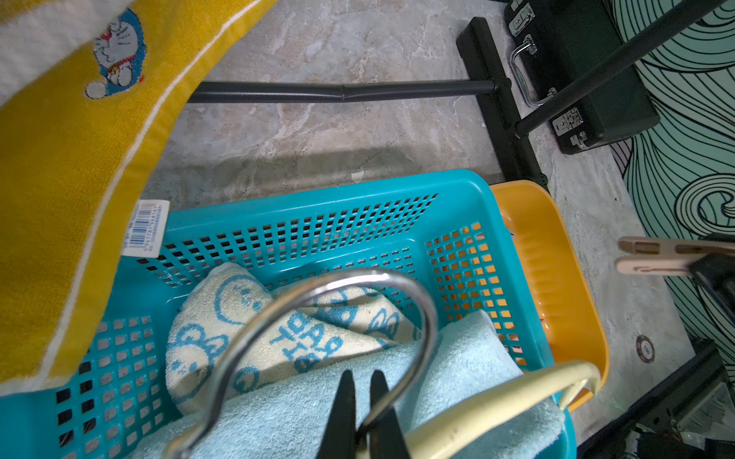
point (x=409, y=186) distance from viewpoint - 9 inches
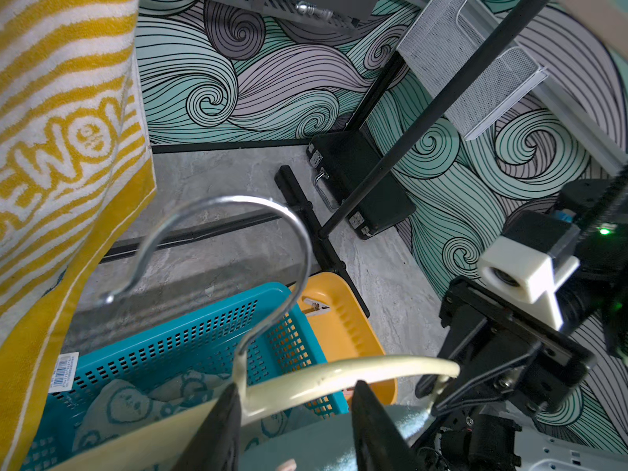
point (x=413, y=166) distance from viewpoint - 31 inches
